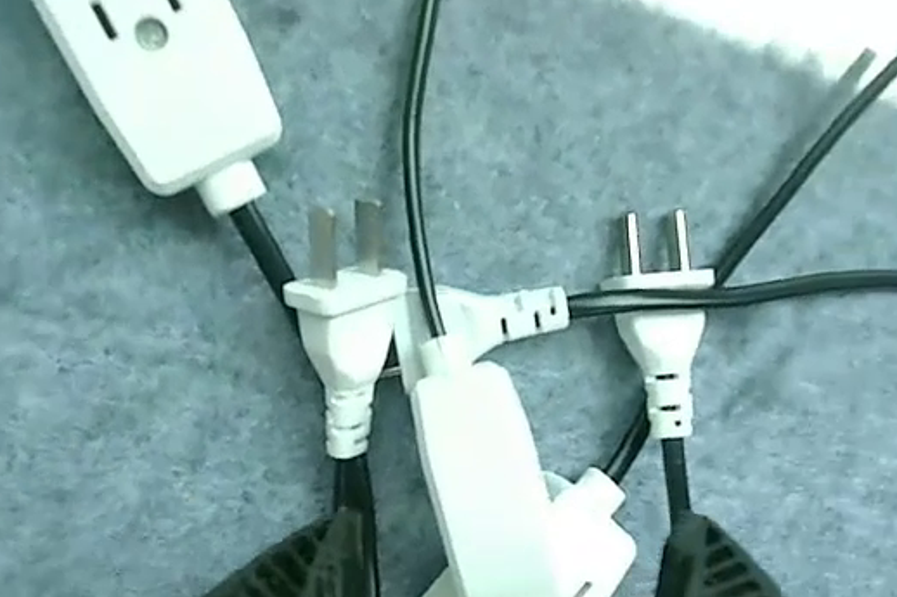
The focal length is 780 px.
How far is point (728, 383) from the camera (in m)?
0.206
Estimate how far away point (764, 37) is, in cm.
18.9
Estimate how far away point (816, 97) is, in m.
0.195
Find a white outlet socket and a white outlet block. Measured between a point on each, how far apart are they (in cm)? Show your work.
White outlet socket: pixel (160, 64), depth ≈ 13.9 cm
White outlet block: pixel (506, 533), depth ≈ 15.3 cm
Gap in the image plane ≈ 10.7 cm
Depth gap = 15.3 − 13.9 = 1.4 cm
Straight-line distance = √(gap in the image plane² + depth gap²) = √(10.7² + 1.4²) = 10.8 cm
